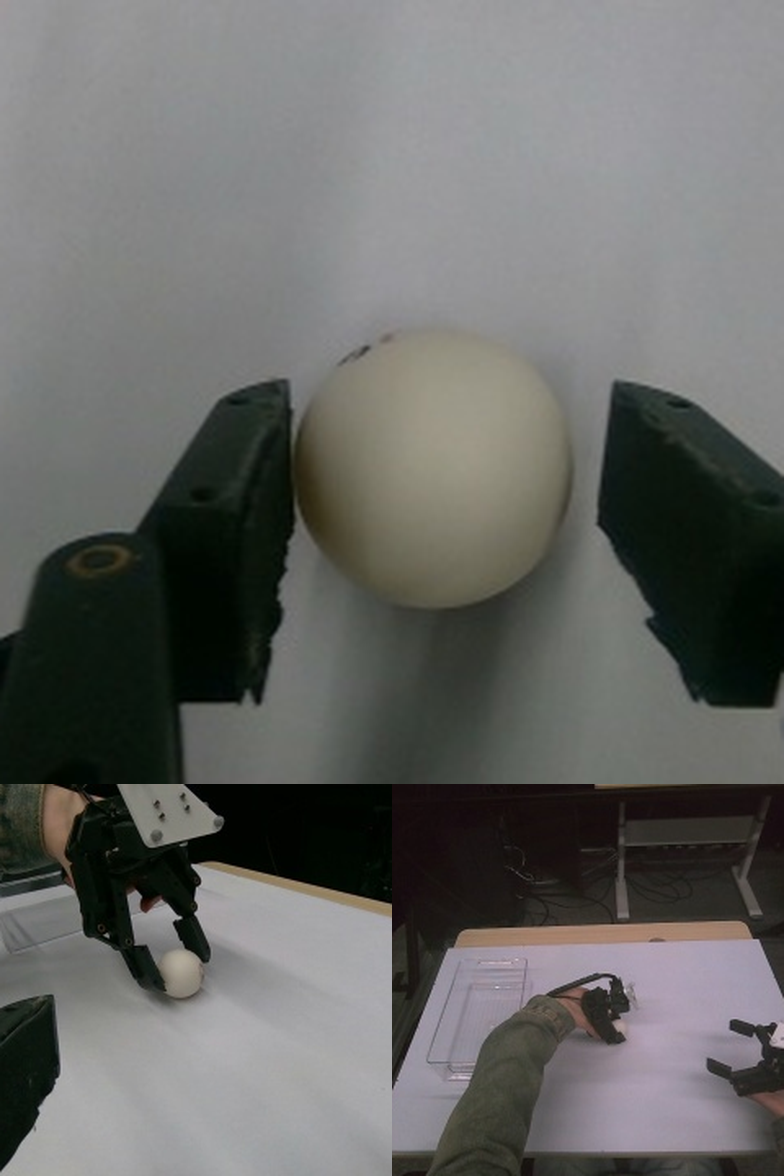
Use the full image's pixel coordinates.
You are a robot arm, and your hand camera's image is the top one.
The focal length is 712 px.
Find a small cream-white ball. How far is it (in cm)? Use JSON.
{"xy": [433, 468], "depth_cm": 7.6}
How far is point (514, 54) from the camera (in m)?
0.130
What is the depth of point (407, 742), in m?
0.125
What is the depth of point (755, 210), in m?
0.125
